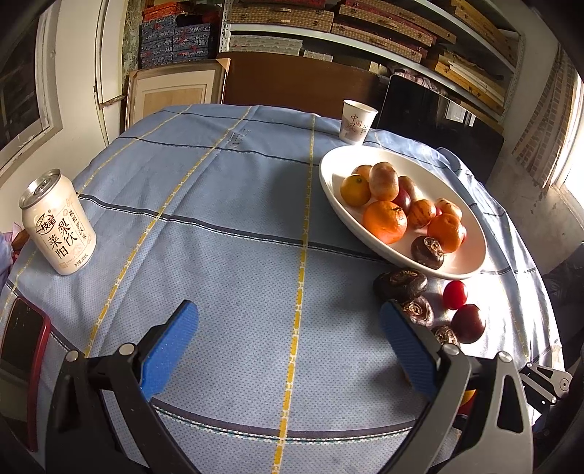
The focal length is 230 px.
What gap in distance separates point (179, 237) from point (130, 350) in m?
0.150

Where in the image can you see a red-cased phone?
(22, 350)

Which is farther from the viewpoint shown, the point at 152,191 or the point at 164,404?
the point at 152,191

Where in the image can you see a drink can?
[58, 222]

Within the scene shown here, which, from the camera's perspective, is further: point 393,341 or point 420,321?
point 420,321

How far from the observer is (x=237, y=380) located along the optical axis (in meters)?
0.126

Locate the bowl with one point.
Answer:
[329,171]

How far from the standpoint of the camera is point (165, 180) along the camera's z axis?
0.249 meters

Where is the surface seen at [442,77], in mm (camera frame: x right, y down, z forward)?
(908, -966, 815)

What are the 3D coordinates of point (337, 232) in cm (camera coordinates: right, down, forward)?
(5.2, -0.9, 23.3)

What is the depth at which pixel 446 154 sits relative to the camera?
0.530 m

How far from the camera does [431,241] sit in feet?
0.665

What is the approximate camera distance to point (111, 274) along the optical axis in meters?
0.156

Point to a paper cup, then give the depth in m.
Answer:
[356,126], 0.387 m

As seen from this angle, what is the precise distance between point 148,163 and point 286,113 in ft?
1.131

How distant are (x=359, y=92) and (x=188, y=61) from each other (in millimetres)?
972

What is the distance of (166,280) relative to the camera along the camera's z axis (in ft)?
0.543

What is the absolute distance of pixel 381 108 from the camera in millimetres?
1019

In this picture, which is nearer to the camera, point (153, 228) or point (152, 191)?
point (153, 228)

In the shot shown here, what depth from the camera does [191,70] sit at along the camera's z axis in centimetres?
87.4

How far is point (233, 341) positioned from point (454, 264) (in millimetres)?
252
